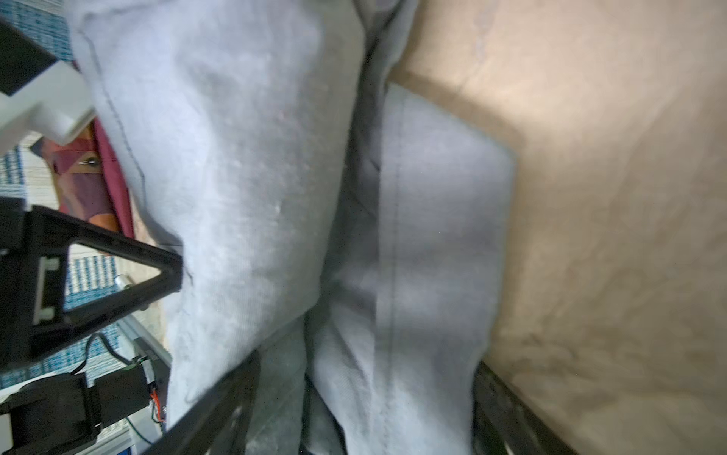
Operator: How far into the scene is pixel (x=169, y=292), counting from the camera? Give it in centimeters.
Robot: 16.6 cm
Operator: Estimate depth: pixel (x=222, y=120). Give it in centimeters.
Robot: 6.9 cm
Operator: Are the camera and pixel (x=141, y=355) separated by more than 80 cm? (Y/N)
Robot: N
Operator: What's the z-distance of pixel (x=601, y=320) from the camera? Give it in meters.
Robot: 0.071 m
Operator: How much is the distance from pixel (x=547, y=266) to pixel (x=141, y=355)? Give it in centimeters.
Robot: 57.5 cm
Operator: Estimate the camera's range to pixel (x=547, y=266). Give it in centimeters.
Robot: 7.7 cm
